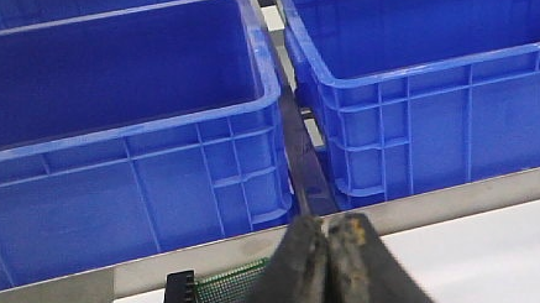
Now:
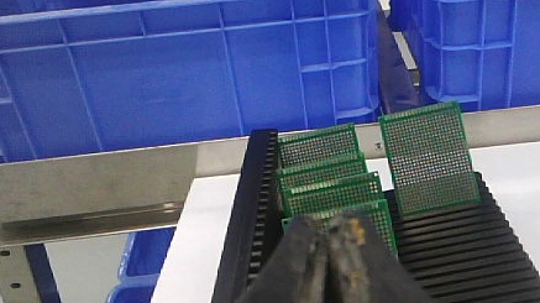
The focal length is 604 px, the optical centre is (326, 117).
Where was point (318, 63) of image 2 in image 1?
[229, 176]
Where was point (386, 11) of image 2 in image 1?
[292, 85]
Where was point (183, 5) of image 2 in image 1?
[87, 142]
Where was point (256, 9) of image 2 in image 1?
[162, 137]
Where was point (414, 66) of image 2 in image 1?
[323, 149]
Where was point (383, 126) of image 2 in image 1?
hidden
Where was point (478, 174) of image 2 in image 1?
hidden
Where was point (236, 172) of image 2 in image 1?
[157, 289]
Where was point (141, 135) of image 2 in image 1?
[54, 264]
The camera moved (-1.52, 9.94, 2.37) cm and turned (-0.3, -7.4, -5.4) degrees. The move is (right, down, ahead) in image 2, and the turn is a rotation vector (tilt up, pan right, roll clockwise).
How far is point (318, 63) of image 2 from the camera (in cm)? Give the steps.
Same point in image 1: (229, 176)
Lens distortion: small
With the camera's turn undone = (229, 176) rotated by (0.3, 7.4, 5.4) degrees = (303, 166)
Parallax in y = 166 - 63 = 103 px
Pixels from centre = 166 - 117 = 49 px
Depth = (focal length * move down - pixels from centre * move ahead) / parallax = (604 * 9.94 - 49 * 2.37) / 103 = (6003.76 - 116.13) / 103 = 5887.63 / 103 = 57.2 cm
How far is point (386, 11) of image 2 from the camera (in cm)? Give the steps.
Same point in image 1: (292, 85)
Lens distortion: small
With the camera's turn undone = (292, 85) rotated by (0.3, 7.4, 5.4) degrees = (373, 82)
Parallax in y = 82 - 11 = 71 px
Pixels from centre = 82 - 117 = -35 px
Depth = (focal length * move down - pixels from centre * move ahead) / parallax = (604 * 9.94 - (-35) * 2.37) / 71 = (6003.76 - (-82.95)) / 71 = 6086.71 / 71 = 85.7 cm
